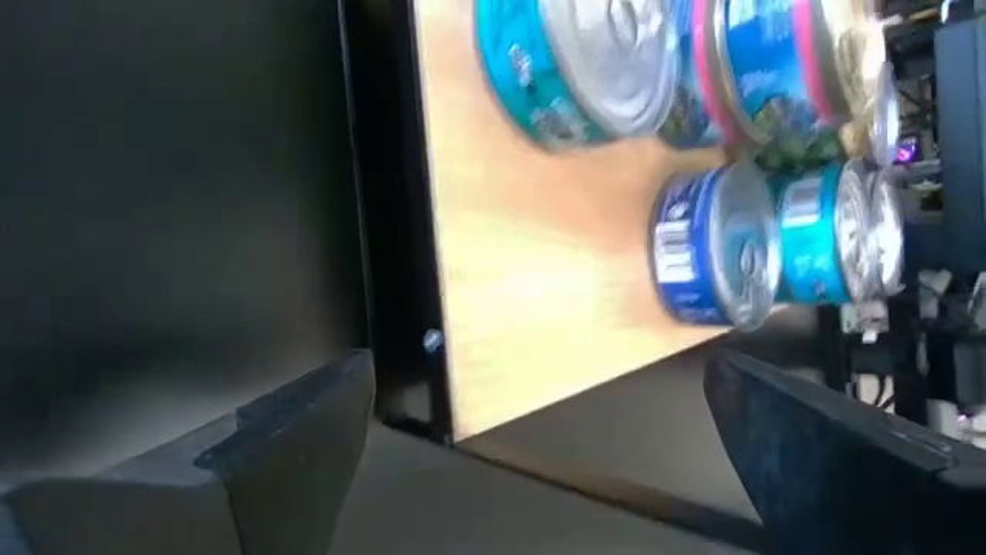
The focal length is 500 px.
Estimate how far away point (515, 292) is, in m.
0.185
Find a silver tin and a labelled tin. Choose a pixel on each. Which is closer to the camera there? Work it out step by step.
Silver tin: at (610, 36), depth ≈ 17.7 cm
Labelled tin: at (823, 199), depth ≈ 25.5 cm
Compare the depths: 17.7 < 25.5
Closer to the camera: silver tin
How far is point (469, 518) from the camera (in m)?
0.210
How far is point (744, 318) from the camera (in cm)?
23.7
